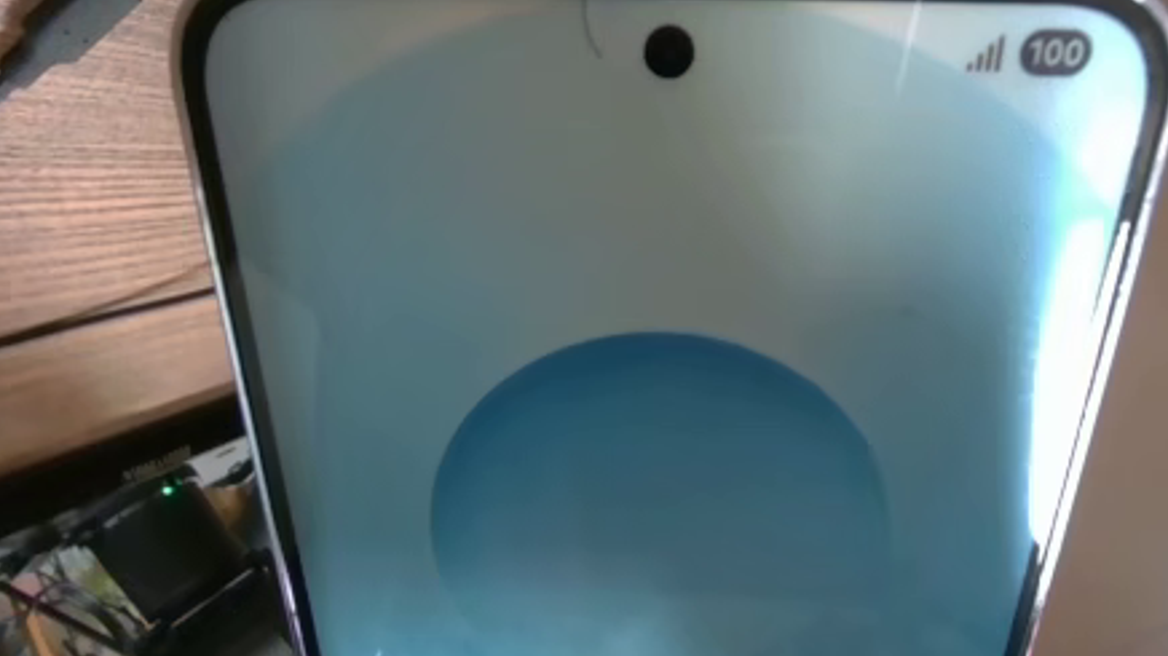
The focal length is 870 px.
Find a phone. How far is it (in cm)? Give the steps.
Position in the image: (673, 226)
Opposite edges: (250, 427), (1086, 427)
Apparent size = 1086 − 250 = 836 px
Physical size ≈ 7.3 cm
Depth = focal length × physical size / apparent size = 870 × 7.3 / 836 = 7.6 cm
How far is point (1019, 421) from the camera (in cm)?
7.4
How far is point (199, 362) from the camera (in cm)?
44.1
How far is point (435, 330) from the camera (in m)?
0.073
